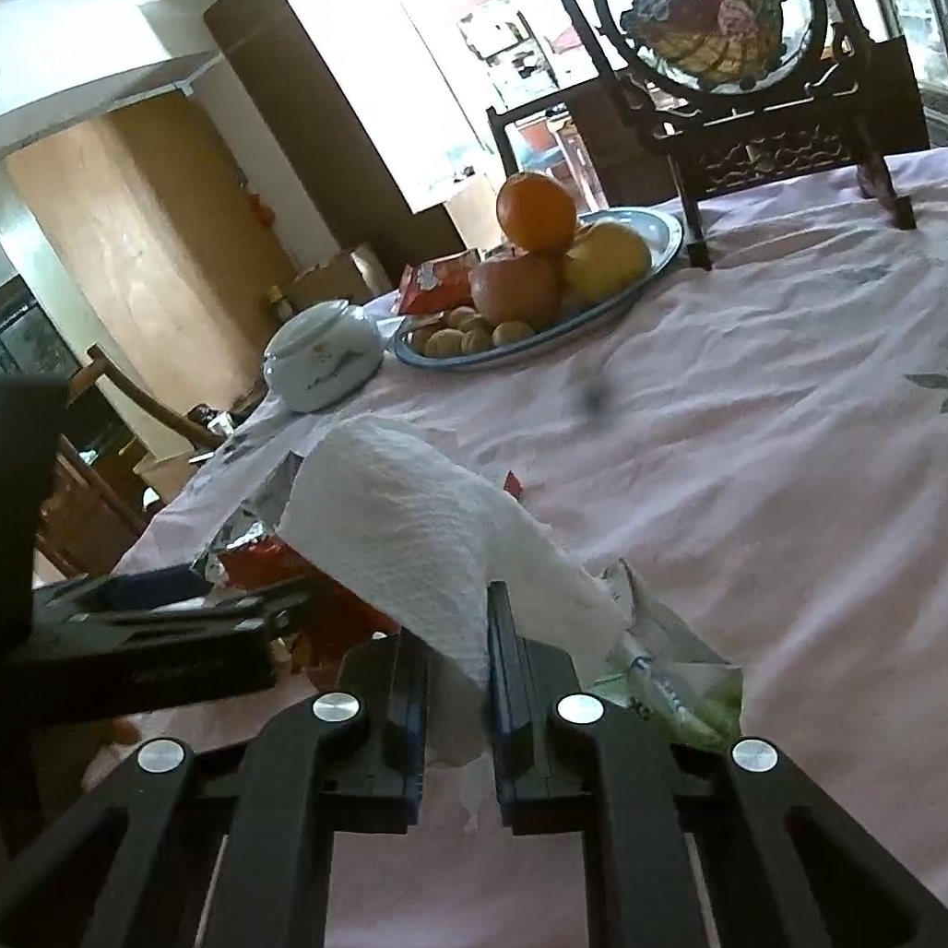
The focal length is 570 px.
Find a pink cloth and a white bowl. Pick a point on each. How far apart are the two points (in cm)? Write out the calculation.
Pink cloth: pixel (848, 483), depth: about 21.1 cm
White bowl: pixel (325, 350), depth: about 57.0 cm
Gap in the image plane: about 33.3 cm
Depth gap = 57.0 - 21.1 = 35.9 cm
Straight-line distance = sqrt(gap in the image plane^2 + depth gap^2) = sqrt(33.3^2 + 35.9^2) = 49.0 cm
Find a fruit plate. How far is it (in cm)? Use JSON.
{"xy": [659, 230], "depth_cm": 51.1}
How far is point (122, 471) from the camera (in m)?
3.007
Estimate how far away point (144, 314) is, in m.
1.894
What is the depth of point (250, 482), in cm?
53.4
